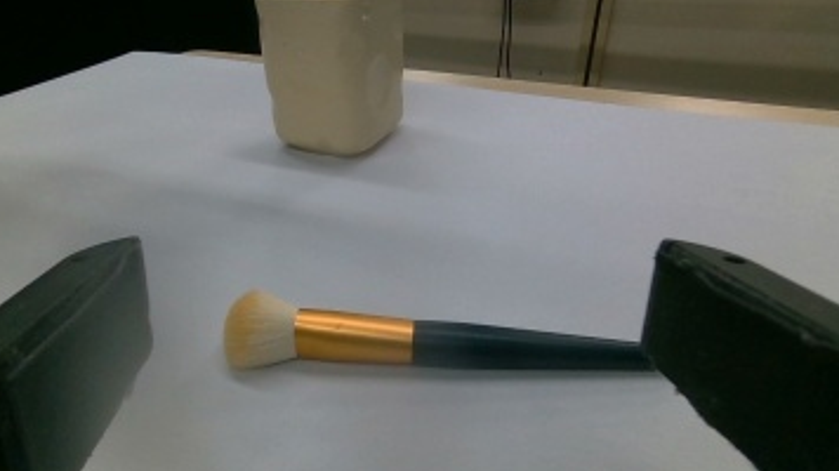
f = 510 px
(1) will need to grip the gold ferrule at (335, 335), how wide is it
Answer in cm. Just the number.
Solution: 1.9
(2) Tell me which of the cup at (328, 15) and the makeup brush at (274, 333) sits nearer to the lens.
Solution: makeup brush
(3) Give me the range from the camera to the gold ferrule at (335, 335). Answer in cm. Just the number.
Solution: 19.9
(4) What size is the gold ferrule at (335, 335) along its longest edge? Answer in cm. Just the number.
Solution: 4.5
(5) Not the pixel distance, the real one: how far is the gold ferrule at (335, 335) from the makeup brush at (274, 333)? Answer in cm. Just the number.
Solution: 2.4
